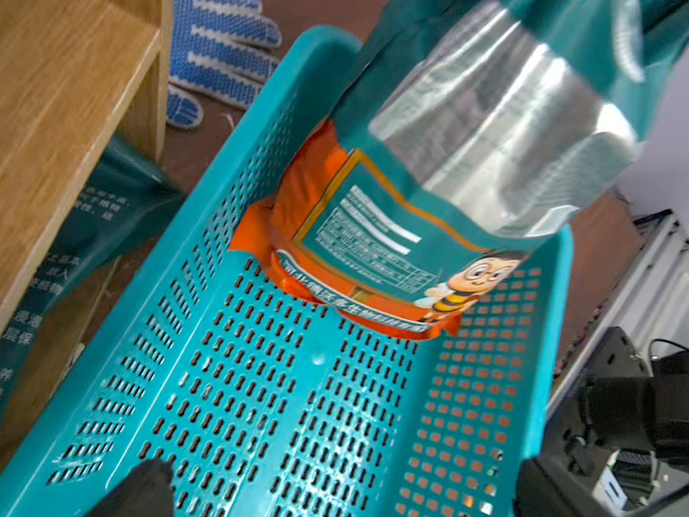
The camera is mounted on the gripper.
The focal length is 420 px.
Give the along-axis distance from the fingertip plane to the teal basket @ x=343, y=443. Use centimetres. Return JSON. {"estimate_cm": 16.3}
